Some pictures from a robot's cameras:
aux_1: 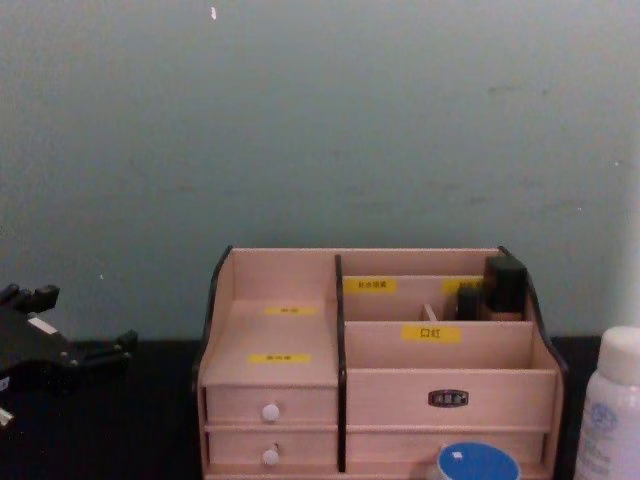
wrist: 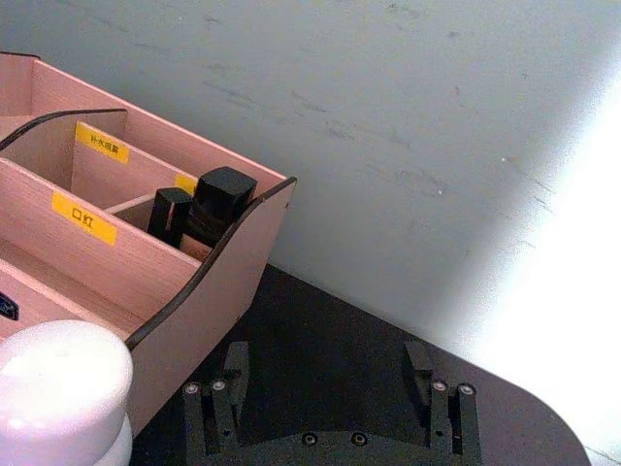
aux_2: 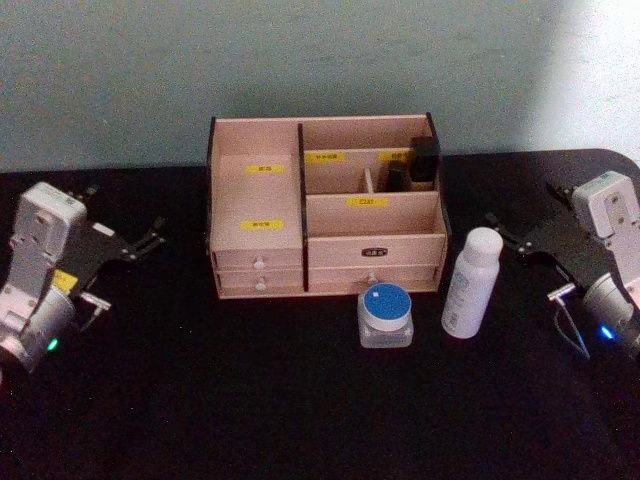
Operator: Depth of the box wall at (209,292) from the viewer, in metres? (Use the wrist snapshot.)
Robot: about 0.233 m
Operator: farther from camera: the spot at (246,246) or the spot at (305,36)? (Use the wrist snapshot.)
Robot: the spot at (305,36)
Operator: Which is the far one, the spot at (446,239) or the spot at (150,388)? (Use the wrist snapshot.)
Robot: the spot at (446,239)
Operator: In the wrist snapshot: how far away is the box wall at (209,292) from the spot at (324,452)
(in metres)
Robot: about 0.150 m
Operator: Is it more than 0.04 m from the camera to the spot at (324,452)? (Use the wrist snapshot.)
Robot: yes
